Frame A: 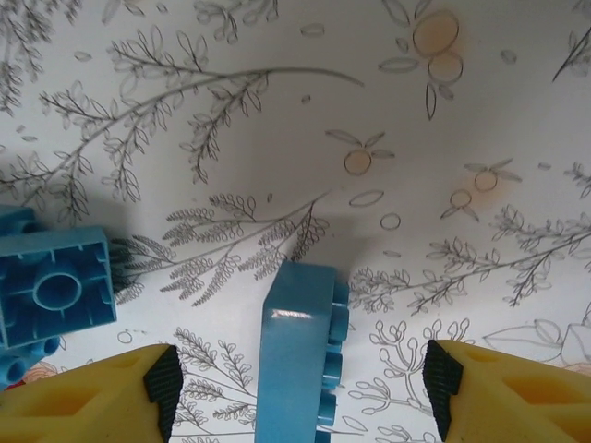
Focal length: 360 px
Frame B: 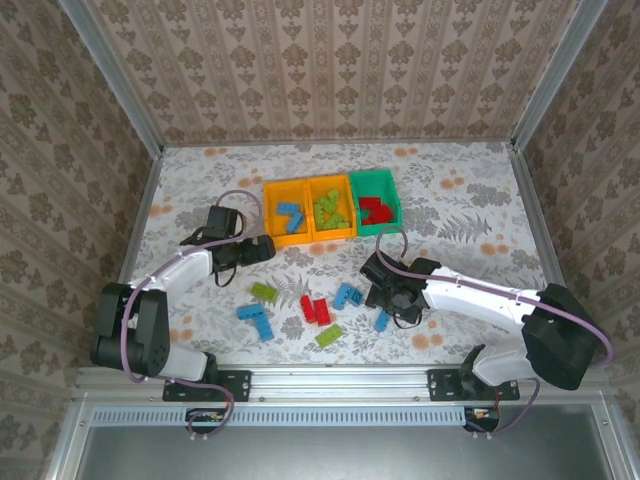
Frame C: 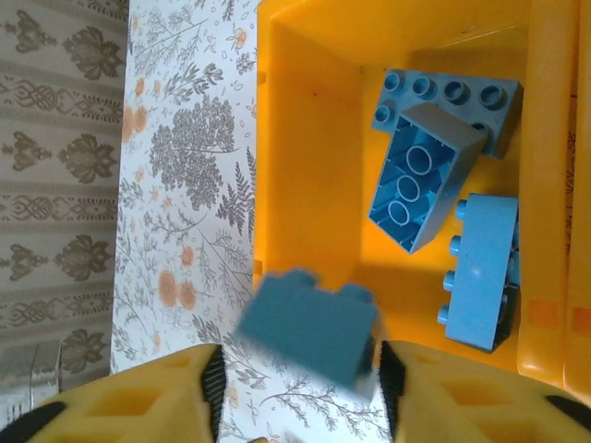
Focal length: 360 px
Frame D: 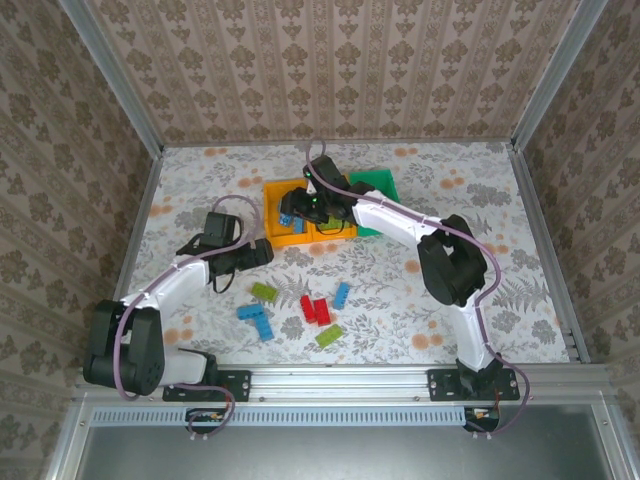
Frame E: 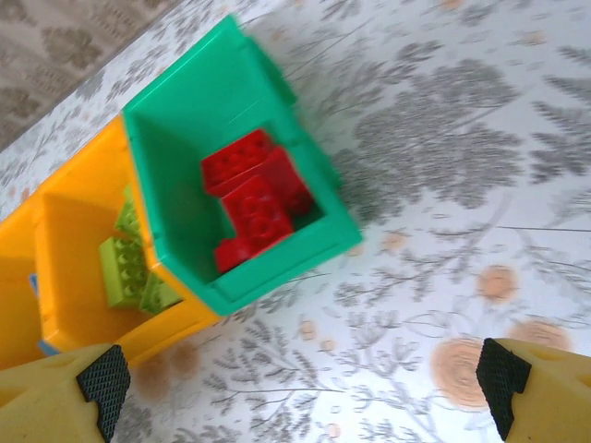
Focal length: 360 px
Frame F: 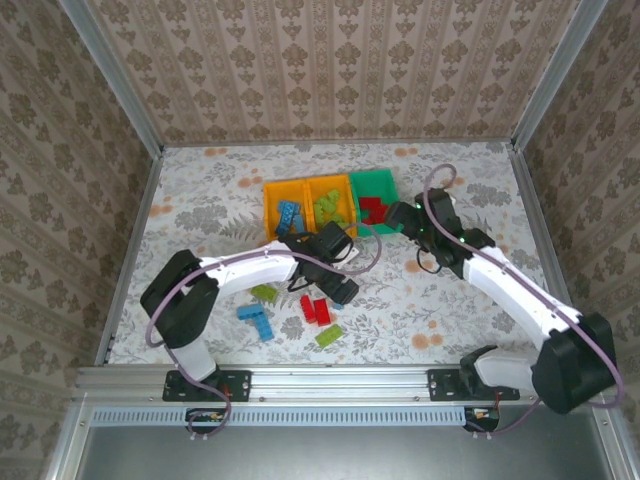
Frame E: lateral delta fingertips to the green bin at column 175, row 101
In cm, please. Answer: left 9.8 cm
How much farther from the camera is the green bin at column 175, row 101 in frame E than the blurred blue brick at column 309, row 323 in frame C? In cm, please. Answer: 19.8 cm
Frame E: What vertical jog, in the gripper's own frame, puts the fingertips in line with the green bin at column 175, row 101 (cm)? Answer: up 3.7 cm
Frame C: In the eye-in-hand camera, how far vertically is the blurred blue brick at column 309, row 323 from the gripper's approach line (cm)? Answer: up 1.0 cm
